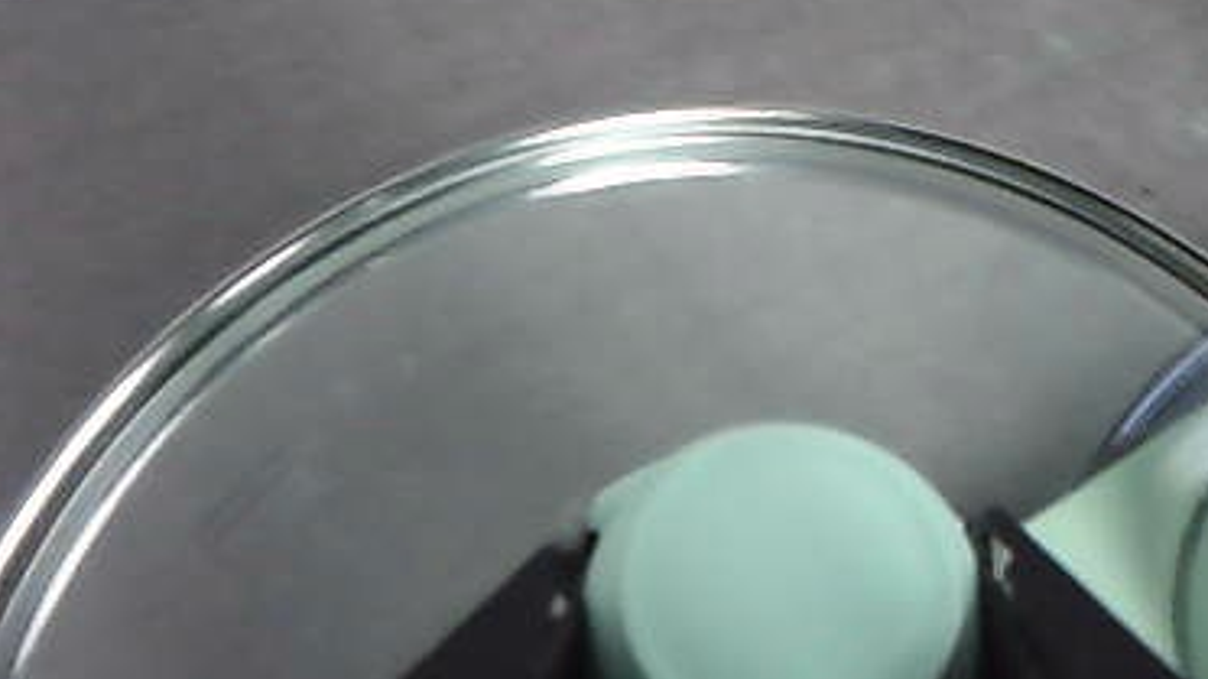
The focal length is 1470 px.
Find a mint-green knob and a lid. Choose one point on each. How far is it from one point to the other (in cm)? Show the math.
Mint-green knob: at (777, 576), depth ≈ 10.8 cm
Lid: at (410, 397), depth ≈ 16.5 cm
Gap in the image plane ≈ 4.2 cm
Depth gap = 16.5 - 10.8 = 5.7 cm
Straight-line distance = √(gap in the image plane² + depth gap²) = √(4.2² + 5.7²) = 7.1 cm
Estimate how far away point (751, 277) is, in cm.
18.0
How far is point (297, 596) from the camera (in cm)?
15.5
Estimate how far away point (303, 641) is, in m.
0.154
